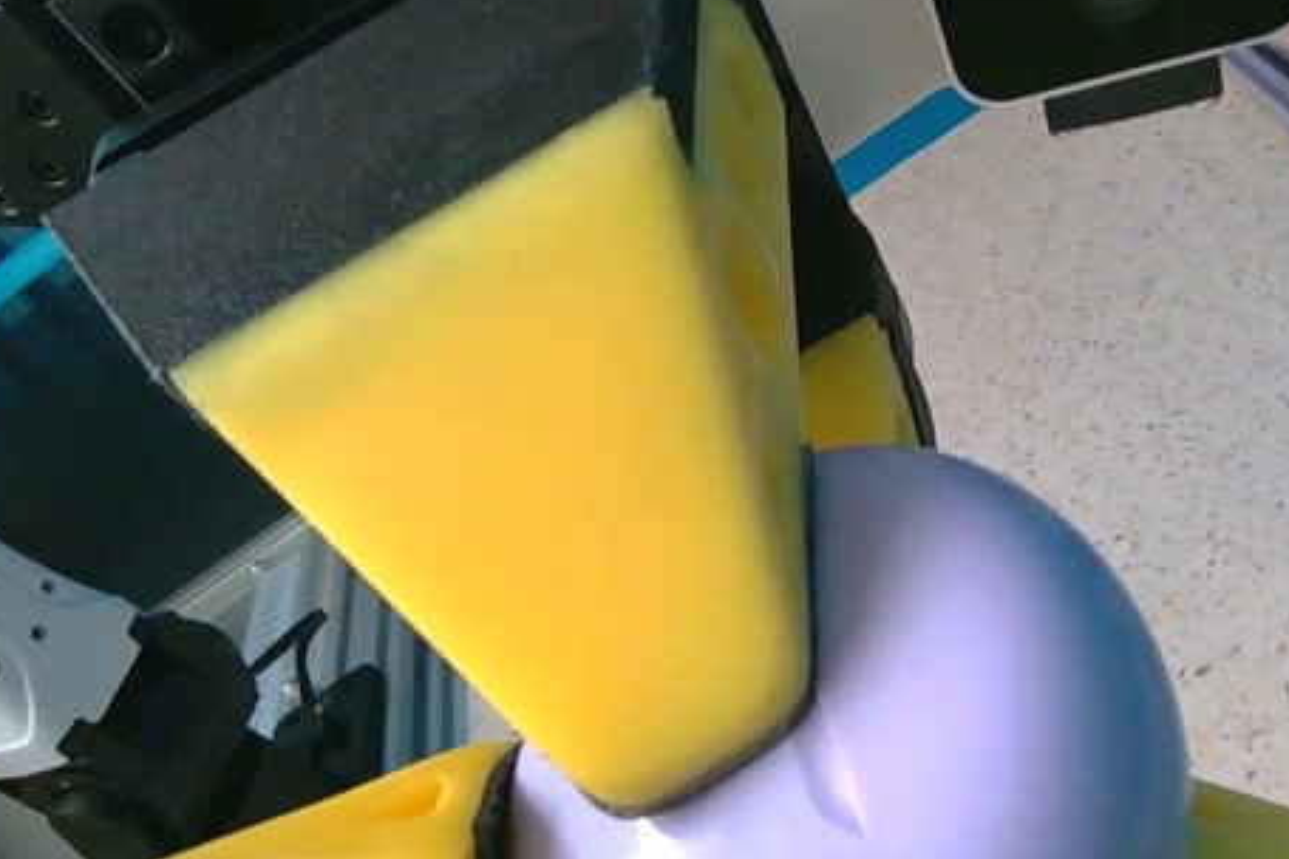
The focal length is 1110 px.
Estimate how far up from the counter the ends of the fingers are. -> 10.0 inches
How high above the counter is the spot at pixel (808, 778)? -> 10.9 inches
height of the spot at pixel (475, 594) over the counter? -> 11.5 inches
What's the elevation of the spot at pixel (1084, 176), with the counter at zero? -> 0.0 inches
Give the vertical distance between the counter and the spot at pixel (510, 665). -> 11.4 inches
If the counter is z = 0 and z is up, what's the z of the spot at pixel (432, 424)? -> 11.9 inches
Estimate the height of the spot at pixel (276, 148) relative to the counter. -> 12.4 inches
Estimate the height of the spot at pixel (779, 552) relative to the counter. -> 11.3 inches
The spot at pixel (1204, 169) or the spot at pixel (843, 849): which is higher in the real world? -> the spot at pixel (843, 849)
